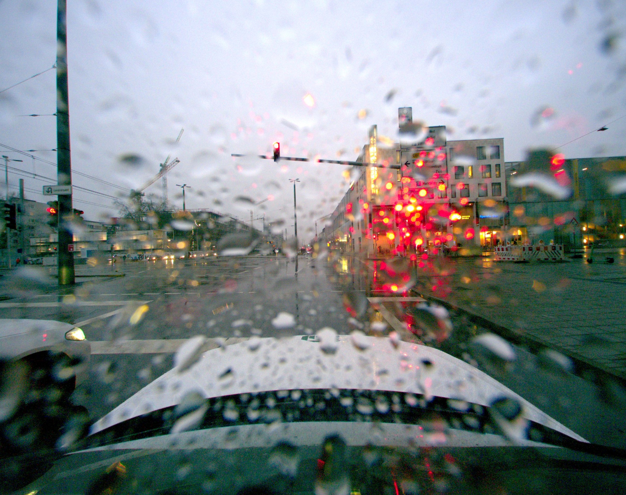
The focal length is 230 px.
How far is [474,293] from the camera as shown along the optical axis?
6839mm

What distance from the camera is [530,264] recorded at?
589 inches

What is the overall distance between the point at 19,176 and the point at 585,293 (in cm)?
1953

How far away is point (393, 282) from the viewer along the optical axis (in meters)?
9.78

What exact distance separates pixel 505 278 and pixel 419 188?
4.84 meters

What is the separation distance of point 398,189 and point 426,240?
3793cm

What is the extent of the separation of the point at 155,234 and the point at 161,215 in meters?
12.6

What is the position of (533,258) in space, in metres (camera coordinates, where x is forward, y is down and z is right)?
(14.89, 0.81, 13.72)

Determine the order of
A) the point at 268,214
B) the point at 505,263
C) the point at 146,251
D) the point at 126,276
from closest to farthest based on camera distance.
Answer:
the point at 126,276 → the point at 505,263 → the point at 268,214 → the point at 146,251

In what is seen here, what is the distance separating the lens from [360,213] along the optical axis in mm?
51047

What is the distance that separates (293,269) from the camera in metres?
39.8

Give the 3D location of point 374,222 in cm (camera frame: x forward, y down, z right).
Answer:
(4832, -479, 1186)

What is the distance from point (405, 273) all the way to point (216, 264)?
37.5 metres

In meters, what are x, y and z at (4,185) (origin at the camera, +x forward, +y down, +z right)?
(9.12, -2.32, -12.17)

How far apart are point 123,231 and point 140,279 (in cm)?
7165

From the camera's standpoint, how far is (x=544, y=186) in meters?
47.2

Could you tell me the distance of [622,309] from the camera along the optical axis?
456 cm

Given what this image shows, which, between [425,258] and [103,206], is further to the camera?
[425,258]

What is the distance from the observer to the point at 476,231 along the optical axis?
146 ft

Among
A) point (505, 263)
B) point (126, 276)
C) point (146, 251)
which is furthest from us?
point (146, 251)

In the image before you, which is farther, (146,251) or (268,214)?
(146,251)

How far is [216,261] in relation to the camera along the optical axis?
41823mm
